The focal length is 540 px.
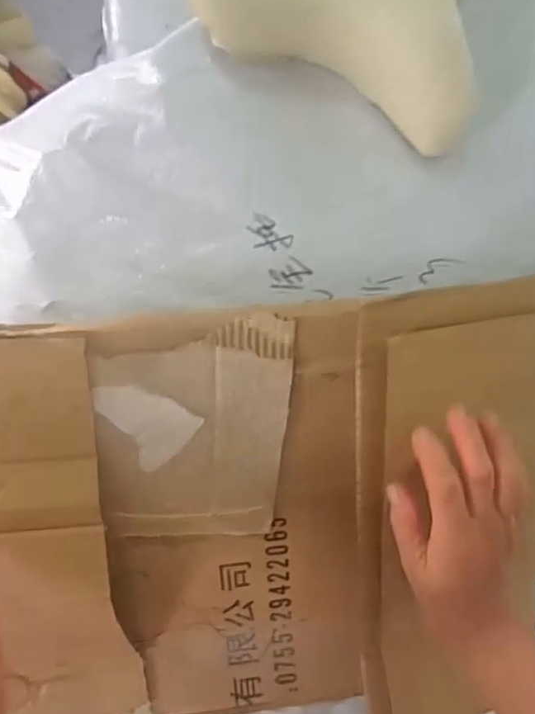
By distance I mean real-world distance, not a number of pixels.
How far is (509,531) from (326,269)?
247 mm

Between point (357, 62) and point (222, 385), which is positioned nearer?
point (222, 385)

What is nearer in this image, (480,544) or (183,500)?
(480,544)

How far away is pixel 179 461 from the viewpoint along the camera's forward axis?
1.364 feet

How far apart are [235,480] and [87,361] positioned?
5.81 inches

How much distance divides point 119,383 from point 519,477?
0.29 metres

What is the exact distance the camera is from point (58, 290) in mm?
446

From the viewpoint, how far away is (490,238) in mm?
472

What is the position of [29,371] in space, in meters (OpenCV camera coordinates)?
(-0.172, 0.011, 0.382)

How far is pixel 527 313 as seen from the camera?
0.41m

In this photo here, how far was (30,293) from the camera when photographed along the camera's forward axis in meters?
0.45

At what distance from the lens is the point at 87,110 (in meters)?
0.49

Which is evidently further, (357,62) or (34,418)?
(357,62)

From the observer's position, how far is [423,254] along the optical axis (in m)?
0.47

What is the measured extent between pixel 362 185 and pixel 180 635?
420 mm

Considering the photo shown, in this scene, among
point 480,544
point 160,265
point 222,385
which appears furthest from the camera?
point 160,265

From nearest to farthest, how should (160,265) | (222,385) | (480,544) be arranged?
(480,544), (222,385), (160,265)

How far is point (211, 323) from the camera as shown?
0.40 meters

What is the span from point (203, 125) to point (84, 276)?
158mm

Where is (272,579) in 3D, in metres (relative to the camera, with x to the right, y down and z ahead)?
(0.003, 0.197, 0.455)

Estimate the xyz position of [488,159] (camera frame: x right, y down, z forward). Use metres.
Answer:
(0.180, -0.158, 0.474)

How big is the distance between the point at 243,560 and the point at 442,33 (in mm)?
431

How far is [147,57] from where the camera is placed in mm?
488
